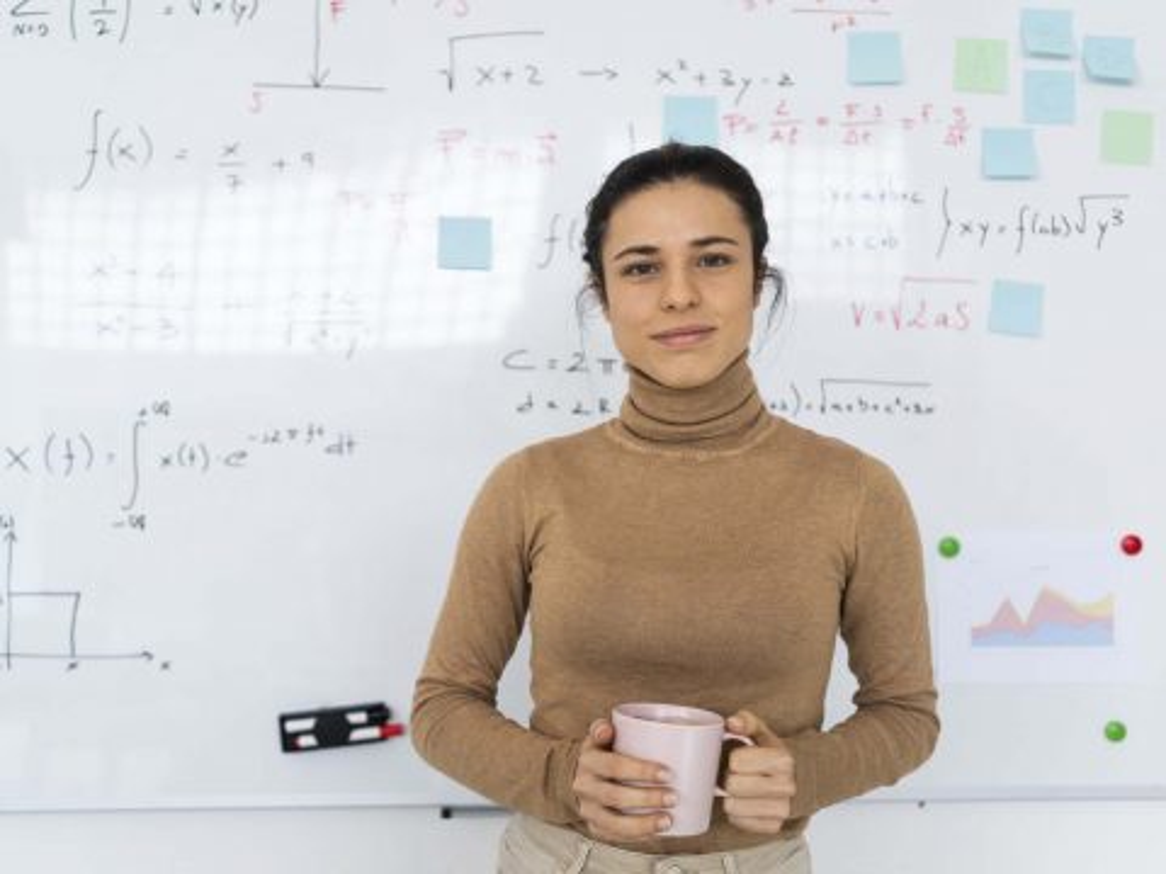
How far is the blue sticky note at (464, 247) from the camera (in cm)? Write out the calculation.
Edges: (436, 243), (493, 243)
True span ≈ 6.9 cm
Span in pixels = 493 - 436 = 57 px
Focal length ≈ 1030 px
Distance = focal length * true span / span in pixels = 1030 * 6.9 / 57 = 124.7 cm
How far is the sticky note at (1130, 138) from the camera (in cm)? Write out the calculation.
Edges: (1126, 110), (1126, 165)
True span ≈ 7.0 cm
Span in pixels = 165 - 110 = 55 px
Distance = focal length * true span / span in pixels = 1030 * 7.0 / 55 = 131.1 cm
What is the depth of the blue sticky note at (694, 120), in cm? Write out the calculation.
Edges: (662, 120), (719, 120)
True span ≈ 7.0 cm
Span in pixels = 719 - 662 = 57 px
Distance = focal length * true span / span in pixels = 1030 * 7.0 / 57 = 126.5 cm
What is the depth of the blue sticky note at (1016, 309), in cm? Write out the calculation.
Edges: (1016, 280), (1016, 336)
True span ≈ 7.0 cm
Span in pixels = 336 - 280 = 56 px
Distance = focal length * true span / span in pixels = 1030 * 7.0 / 56 = 128.8 cm
